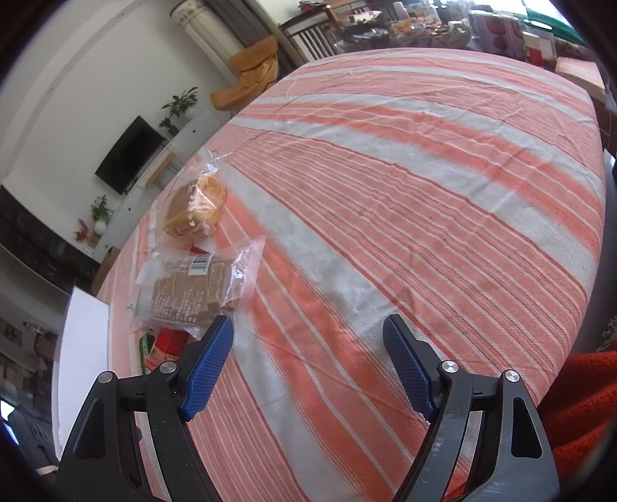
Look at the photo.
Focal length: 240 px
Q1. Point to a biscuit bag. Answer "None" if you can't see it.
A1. [193, 290]

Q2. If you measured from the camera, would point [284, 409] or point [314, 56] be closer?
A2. Point [284, 409] is closer to the camera.

